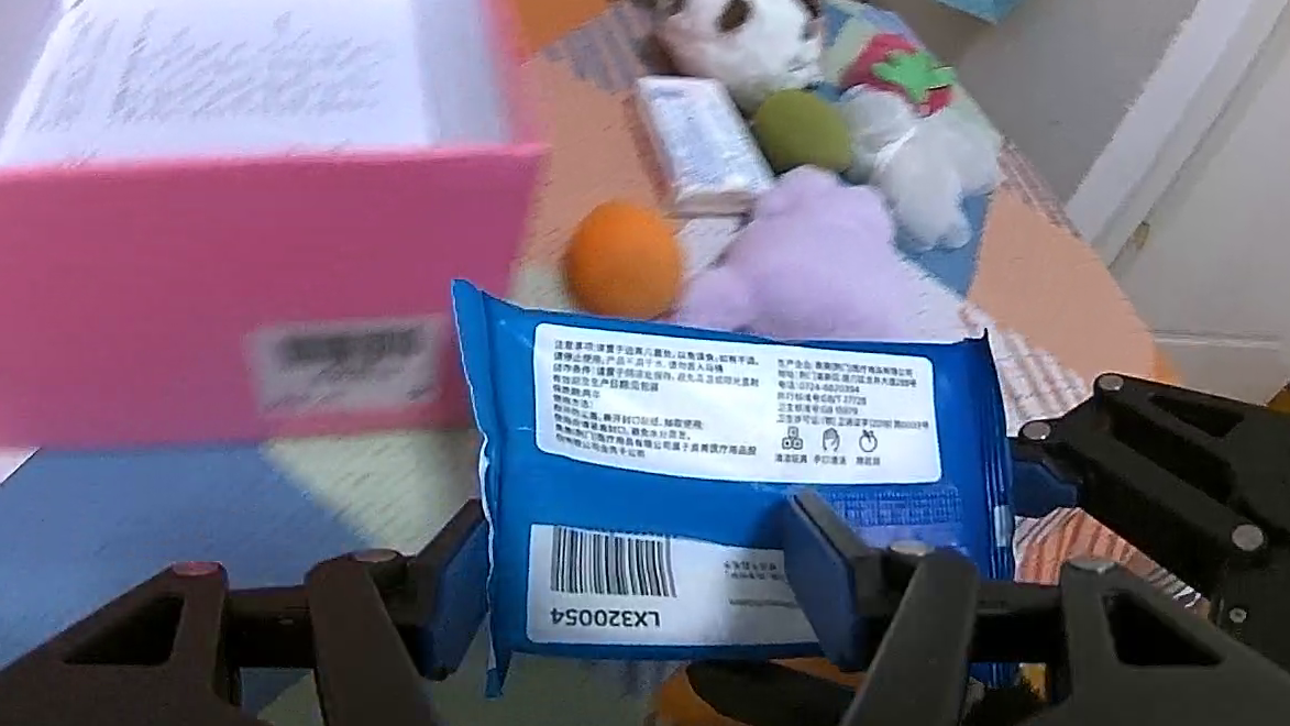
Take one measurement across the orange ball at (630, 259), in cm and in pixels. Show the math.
Actual size ~ 4.3 cm
Edges: (563, 252), (686, 266)
Size in the image = sqrt((686 - 563)**2 + (266 - 252)**2) = 124 px
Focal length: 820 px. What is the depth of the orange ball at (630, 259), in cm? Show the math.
Depth = focal length * actual size / size in the image = 820 * 4.3 / 124 = 28.4 cm
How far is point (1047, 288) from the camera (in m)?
0.387
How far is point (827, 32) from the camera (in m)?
0.514
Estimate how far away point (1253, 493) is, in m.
0.137
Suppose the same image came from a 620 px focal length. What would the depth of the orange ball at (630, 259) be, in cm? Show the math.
Depth = focal length * actual size / size in the image = 620 * 4.3 / 124 = 21.5 cm
